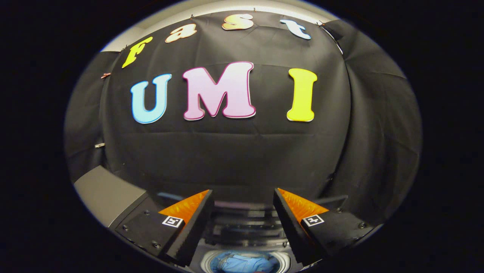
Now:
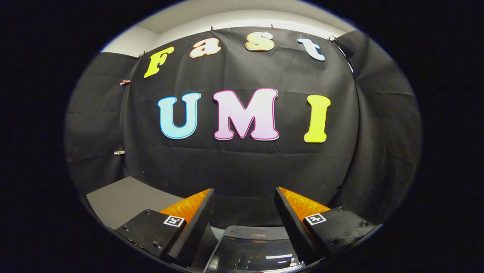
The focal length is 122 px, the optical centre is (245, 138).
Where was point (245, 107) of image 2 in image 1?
[216, 82]
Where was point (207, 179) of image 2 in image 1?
[182, 166]
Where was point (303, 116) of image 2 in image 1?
[285, 91]
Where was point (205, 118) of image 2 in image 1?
[175, 98]
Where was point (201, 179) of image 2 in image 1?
[175, 167]
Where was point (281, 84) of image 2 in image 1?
[258, 58]
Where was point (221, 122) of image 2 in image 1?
[190, 101]
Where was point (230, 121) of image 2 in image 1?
[199, 98]
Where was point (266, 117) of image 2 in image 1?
[239, 92]
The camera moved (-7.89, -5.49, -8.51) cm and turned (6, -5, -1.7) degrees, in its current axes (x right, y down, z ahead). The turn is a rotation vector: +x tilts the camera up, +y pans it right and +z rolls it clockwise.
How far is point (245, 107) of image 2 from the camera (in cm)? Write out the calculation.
Same point in image 1: (216, 82)
Lens distortion: too large to triangulate
Depth by eye ≈ 61.4 cm
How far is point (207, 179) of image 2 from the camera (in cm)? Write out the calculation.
Same point in image 1: (182, 166)
Lens distortion: too large to triangulate
Depth by eye ≈ 68.0 cm
